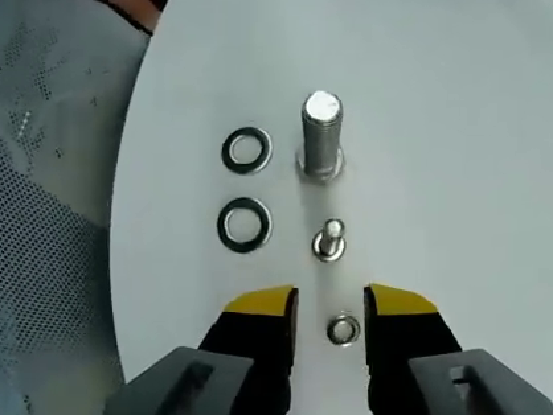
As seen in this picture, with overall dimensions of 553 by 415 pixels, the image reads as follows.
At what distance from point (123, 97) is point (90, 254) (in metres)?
0.155

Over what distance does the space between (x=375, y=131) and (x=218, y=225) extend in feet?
0.408

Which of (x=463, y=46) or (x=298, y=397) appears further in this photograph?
(x=463, y=46)

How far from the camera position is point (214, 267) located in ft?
0.563

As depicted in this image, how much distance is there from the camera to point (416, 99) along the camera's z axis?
0.608 ft

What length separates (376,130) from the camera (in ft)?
0.599

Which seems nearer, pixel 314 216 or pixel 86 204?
pixel 314 216

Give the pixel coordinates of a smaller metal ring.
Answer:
(344, 329)

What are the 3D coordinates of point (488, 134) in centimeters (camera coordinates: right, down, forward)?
(16.7, -5.3, 16.9)

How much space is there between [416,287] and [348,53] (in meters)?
0.191

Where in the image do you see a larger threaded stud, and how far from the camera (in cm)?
(323, 131), 12.3 cm

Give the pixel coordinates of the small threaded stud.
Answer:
[331, 238]

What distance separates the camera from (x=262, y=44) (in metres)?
0.220

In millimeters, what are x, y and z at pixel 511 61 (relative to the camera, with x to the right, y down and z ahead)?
(242, -146, 184)

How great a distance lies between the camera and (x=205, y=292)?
0.552 ft

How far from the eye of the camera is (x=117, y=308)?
17.2 cm

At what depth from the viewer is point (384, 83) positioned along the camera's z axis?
193mm

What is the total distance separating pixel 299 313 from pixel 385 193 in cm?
9.2

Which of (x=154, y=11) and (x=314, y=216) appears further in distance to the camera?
(x=154, y=11)

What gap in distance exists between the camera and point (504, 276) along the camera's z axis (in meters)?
0.141
